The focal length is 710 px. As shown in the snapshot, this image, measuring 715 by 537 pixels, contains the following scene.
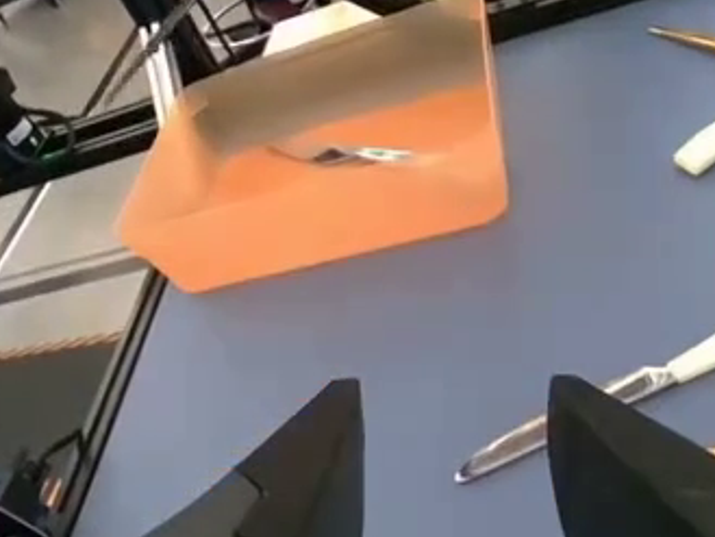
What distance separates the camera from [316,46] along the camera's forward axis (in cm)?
55.4

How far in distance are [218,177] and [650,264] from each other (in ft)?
1.172

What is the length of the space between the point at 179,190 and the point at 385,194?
0.195 metres

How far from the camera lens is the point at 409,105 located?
55.5cm

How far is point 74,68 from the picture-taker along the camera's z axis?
3.298 meters

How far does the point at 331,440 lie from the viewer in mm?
81

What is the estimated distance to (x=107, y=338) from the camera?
1861 mm

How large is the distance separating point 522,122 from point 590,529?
43.4 cm

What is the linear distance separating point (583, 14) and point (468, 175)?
0.240m

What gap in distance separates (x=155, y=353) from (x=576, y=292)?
0.273 meters

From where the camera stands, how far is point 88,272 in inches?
87.13

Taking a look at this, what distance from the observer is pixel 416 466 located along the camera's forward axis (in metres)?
0.328

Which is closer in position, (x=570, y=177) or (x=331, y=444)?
(x=331, y=444)

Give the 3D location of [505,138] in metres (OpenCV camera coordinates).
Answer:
(0.102, -0.089, 0.483)

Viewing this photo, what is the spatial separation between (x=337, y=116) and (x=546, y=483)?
36.7 cm

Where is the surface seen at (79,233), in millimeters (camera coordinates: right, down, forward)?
(-950, -116, 2432)

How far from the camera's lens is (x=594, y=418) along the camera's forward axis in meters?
0.084

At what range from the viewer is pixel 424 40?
1.766 ft

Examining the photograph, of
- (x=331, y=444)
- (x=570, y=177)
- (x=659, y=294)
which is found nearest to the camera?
(x=331, y=444)

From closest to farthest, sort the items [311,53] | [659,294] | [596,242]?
[659,294]
[596,242]
[311,53]

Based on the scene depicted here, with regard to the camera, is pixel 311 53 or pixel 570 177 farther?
pixel 311 53

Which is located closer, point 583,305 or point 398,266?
point 583,305

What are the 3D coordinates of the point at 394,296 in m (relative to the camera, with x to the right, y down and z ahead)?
(0.022, 0.017, 0.415)
